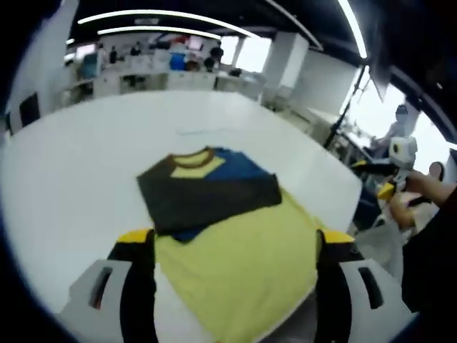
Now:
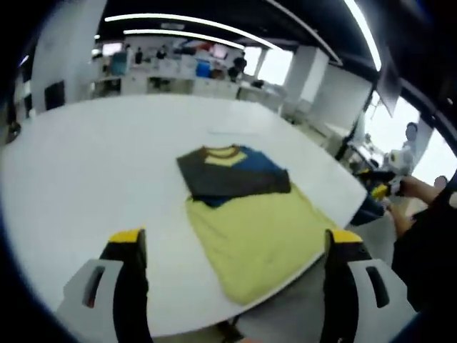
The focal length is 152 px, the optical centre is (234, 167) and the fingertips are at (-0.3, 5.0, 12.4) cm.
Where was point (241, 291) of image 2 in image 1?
[232, 337]
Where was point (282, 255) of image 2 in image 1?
[277, 288]
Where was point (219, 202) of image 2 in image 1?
[191, 234]
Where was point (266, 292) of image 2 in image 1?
[263, 333]
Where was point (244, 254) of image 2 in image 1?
[230, 296]
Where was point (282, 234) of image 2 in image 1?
[275, 263]
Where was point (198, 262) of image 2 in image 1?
[173, 310]
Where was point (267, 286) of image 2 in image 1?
[262, 328]
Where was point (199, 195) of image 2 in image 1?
[164, 229]
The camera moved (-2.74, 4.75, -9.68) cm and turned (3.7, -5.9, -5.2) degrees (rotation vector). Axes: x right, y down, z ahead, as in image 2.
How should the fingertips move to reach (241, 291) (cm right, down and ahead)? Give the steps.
Same point in image 1: (232, 337)
Lens distortion: too large to triangulate
Depth by eye ~ 19.3 cm
Right of the camera ~ 1.3 cm
Down from the camera ~ 20.8 cm
From the fingertips = (right, down, depth) - fingertips = (1.3, 20.8, 19.3) - (-0.3, 5.0, 12.4) = (1.6, 15.8, 6.9) cm
If I closed now, would that point be between the fingertips? no
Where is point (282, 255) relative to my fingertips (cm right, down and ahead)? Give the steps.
Same point in image 1: (277, 288)
Lens distortion: too large to triangulate
Depth by eye ~ 27.1 cm
Right of the camera ~ 10.2 cm
Down from the camera ~ 18.6 cm
From the fingertips = (right, down, depth) - fingertips = (10.2, 18.6, 27.1) - (-0.3, 5.0, 12.4) = (10.5, 13.6, 14.7) cm
If I closed now, would that point be between the fingertips? no
